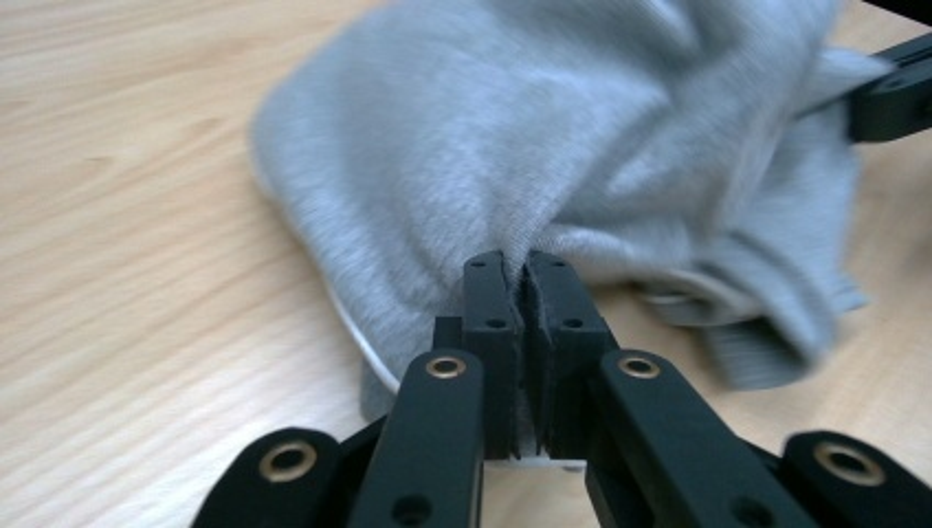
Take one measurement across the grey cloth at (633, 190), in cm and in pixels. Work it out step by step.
True span ≈ 20.1 cm
Opposite edges: (283, 216), (855, 174)
Apparent span = √((855 − 283)² + (216 − 174)²) = 574 px
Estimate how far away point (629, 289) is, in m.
0.183
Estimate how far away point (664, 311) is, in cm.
17.1
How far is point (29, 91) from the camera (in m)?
0.233
